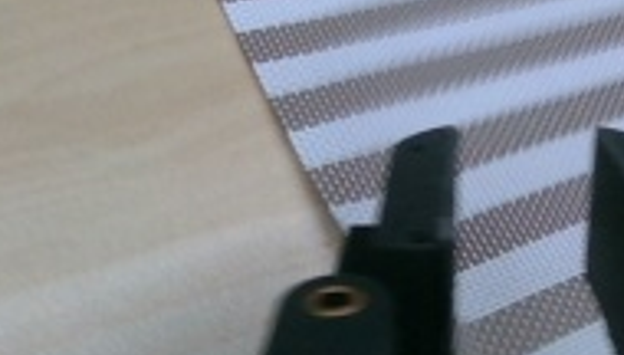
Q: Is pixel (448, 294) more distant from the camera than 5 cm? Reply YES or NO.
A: YES
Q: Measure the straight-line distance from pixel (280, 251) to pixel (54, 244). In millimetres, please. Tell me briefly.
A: The direct distance between pixel (280, 251) and pixel (54, 244) works out to 43 mm.
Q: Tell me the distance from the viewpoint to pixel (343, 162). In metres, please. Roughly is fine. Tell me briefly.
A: Measured from the camera, pixel (343, 162) is 0.17 m away.
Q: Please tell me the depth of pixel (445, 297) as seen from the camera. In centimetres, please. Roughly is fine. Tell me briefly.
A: The z-distance from the camera to pixel (445, 297) is 8 cm.
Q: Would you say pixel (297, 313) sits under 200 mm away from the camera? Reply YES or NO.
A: YES
